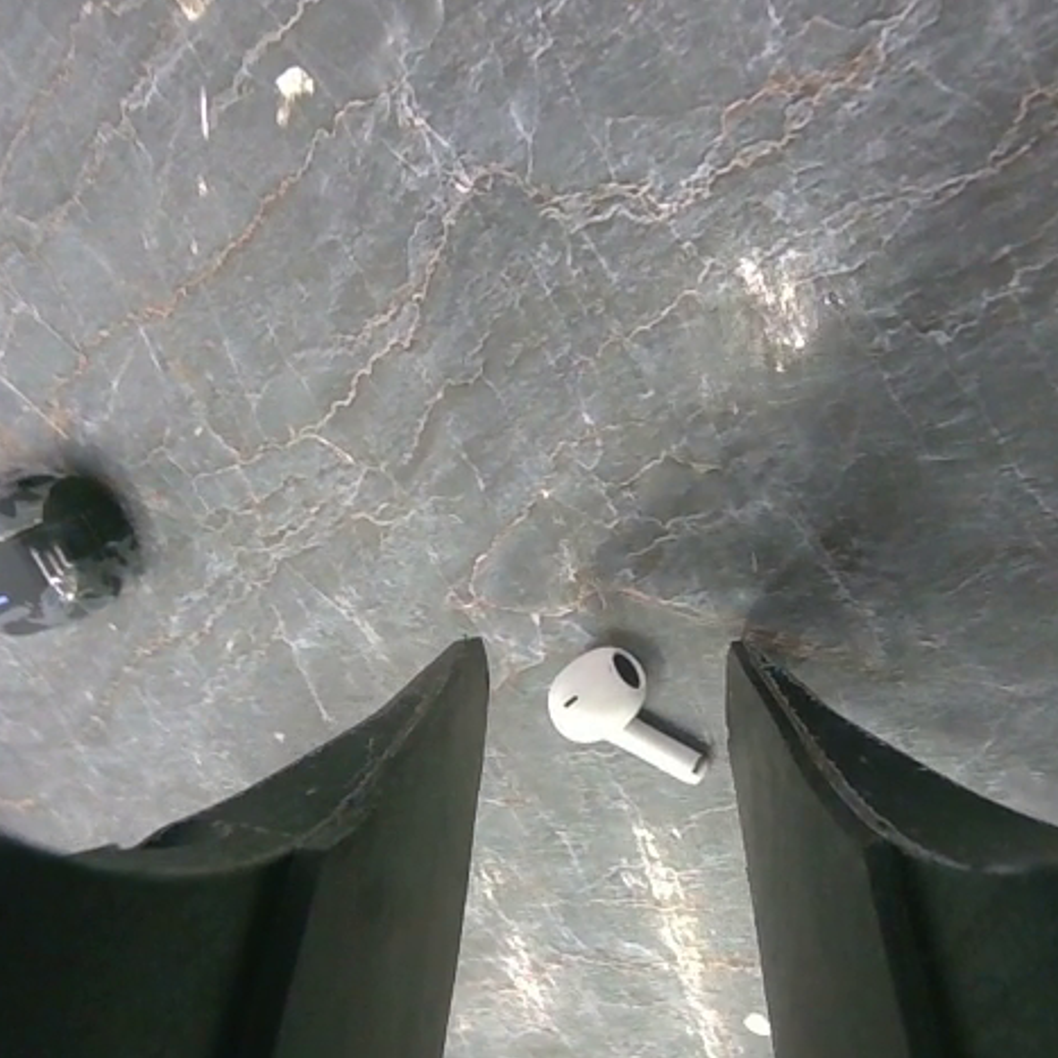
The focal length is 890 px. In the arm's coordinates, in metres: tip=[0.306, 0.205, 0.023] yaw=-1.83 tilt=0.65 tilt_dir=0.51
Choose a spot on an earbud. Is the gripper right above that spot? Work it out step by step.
Earbud: pixel (594, 696)
Where the gripper would land: (641, 628)
Error right in the picture ≈ -0.004 m
Error up in the picture ≈ -0.010 m
Picture right, in the arm's axes = (cos(yaw), sin(yaw)) = (cos(-1.83), sin(-1.83)) = (-0.256, -0.967)
Picture up, in the arm's axes = (-sin(yaw), cos(yaw)) = (0.967, -0.256)
Move = error right × picture right + error up × picture up = -0.004 × (-0.256, -0.967) + (-0.010) × (0.967, -0.256) = (-0.009, 0.006) m
New position = tip + move = (0.306, 0.205) + (-0.009, 0.006) = (0.297, 0.211) m
Length of the move = √((-0.009)² + 0.006²) = 0.011 m
Lined up (within 0.02 m)? 0.011 < 0.02, so yes
